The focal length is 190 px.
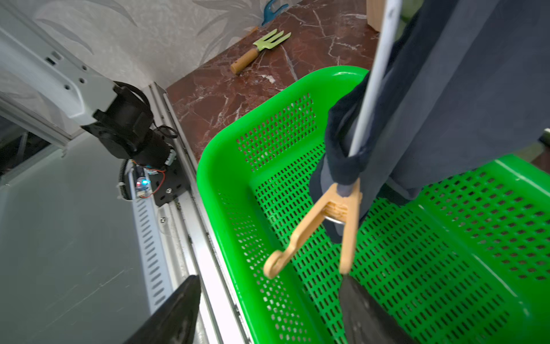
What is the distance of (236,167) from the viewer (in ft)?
0.978

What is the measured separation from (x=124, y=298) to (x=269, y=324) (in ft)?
0.884

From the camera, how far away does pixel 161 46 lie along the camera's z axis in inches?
21.64

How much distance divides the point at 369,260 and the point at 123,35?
707 millimetres

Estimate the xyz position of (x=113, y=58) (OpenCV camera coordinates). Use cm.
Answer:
(-41.3, -28.6, 51.5)

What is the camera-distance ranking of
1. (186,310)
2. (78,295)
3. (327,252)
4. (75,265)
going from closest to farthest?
(186,310)
(327,252)
(78,295)
(75,265)

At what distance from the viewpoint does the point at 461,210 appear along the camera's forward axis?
0.704ft

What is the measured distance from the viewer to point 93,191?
1.412ft

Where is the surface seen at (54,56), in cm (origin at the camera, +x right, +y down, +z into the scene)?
(-26.0, -13.3, 23.4)

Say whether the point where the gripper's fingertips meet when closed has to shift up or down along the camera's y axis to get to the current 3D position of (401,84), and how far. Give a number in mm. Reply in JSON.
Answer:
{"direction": "up", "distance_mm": 89}

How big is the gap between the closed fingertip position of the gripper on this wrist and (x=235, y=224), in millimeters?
139

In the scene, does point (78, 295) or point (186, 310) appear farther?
point (78, 295)

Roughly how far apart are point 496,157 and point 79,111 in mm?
457

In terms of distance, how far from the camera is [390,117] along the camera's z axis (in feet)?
0.320

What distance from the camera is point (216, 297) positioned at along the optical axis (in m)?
0.268

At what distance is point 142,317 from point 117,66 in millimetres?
578

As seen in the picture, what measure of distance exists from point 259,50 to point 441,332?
23.04 inches

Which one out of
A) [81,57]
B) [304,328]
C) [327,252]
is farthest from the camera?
[81,57]

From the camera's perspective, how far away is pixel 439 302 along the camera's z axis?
20.6cm

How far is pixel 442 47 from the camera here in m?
0.090

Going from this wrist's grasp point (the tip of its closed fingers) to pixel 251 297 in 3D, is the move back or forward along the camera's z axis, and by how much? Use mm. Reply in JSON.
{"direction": "forward", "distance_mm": 74}

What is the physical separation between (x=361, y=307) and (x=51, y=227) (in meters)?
0.606

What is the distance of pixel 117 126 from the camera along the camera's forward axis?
11.52 inches

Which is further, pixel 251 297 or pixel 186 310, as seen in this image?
pixel 251 297

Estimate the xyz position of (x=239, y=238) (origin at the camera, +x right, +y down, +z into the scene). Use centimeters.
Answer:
(-3.2, 6.7, 21.2)

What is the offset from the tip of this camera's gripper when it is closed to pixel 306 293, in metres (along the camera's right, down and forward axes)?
(0.046, 0.086, 0.142)
